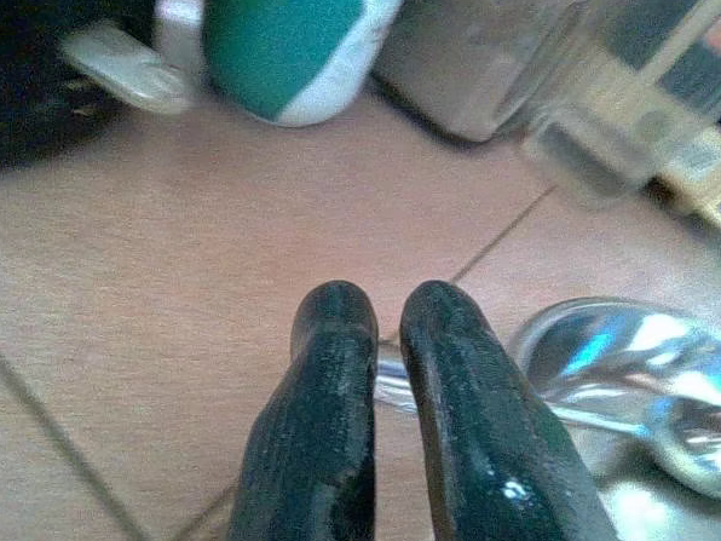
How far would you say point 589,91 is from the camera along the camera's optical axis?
30.6cm

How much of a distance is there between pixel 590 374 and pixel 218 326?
13.6 centimetres

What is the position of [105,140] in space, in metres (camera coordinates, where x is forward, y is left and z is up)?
(0.181, 0.095, 0.048)

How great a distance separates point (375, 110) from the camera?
10.87 inches

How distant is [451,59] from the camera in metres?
0.25

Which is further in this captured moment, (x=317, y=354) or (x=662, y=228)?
(x=662, y=228)

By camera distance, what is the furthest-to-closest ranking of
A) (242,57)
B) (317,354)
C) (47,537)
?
1. (242,57)
2. (47,537)
3. (317,354)

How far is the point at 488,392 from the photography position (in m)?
0.06

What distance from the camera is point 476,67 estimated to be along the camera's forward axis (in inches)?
9.74

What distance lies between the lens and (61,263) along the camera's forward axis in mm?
146

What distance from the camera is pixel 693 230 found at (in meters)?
0.36

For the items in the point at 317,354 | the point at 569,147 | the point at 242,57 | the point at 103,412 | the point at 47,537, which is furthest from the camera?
the point at 569,147

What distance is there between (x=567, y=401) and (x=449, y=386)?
0.14 metres

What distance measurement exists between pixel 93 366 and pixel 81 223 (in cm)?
5.3

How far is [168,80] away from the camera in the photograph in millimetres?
146

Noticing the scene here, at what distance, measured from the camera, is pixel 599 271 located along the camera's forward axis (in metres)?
0.27

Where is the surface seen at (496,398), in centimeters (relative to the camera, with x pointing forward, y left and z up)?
(6.1, -1.7, -1.6)

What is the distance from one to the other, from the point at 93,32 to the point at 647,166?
0.31 m

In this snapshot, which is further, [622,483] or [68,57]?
[622,483]

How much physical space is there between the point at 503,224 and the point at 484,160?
0.06 metres

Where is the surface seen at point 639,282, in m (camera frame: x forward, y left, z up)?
(0.283, -0.163, -0.007)

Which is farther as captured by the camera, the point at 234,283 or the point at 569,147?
the point at 569,147
